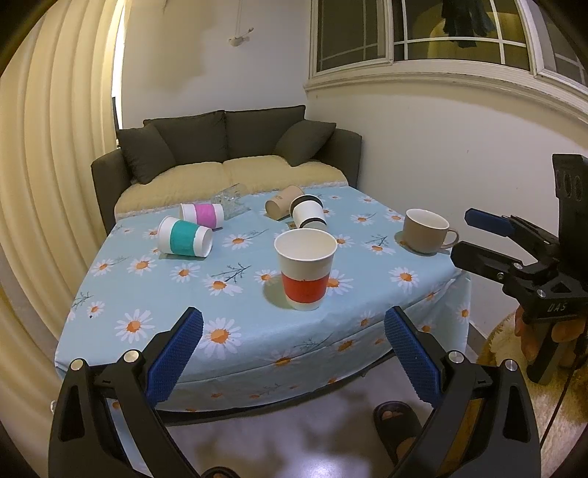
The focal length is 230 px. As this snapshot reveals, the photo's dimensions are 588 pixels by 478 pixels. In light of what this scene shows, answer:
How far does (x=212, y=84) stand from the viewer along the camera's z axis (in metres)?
1.189

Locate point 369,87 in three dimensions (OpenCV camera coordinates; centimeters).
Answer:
(37.7, -79.7, 89.7)

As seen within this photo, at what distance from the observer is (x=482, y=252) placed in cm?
10.9

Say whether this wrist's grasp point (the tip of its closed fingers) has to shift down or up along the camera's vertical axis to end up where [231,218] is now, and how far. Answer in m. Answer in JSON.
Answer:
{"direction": "up", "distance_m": 0.102}

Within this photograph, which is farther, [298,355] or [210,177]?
[210,177]

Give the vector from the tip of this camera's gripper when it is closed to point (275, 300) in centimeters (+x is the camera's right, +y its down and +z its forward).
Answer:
(-2.7, 4.2, 18.1)

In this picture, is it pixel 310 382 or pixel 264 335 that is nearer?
pixel 264 335

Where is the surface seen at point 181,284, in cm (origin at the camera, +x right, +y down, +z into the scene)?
(-18.3, 6.1, 33.1)

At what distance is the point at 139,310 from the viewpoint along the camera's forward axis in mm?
271

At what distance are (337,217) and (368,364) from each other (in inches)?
14.29

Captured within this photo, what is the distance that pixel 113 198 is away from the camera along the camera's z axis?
74.8 cm

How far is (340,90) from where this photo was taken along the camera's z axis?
110.3 cm

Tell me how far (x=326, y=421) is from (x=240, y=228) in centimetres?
55.6

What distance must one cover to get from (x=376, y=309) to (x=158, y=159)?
1.210 metres

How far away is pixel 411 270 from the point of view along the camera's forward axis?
37.2 centimetres

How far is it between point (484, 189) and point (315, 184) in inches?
29.65

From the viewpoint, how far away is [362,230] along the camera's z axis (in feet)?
1.651

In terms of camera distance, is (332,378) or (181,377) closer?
(181,377)

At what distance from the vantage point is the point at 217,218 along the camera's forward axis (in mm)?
465

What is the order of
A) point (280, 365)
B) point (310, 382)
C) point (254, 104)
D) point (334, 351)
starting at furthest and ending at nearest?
point (254, 104) → point (310, 382) → point (334, 351) → point (280, 365)

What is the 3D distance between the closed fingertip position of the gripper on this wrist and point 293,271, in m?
0.127

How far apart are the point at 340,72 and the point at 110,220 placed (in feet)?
4.743

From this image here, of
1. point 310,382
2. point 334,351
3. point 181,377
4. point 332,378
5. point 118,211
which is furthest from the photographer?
point 118,211

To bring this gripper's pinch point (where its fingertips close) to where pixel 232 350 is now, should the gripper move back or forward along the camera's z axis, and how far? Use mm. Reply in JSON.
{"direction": "forward", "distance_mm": 114}

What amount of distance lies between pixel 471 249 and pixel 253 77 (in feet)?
5.574

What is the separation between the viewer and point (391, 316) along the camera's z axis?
0.102 meters

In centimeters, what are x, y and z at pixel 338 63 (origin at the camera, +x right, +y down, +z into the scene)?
(26.9, -112.7, 104.6)
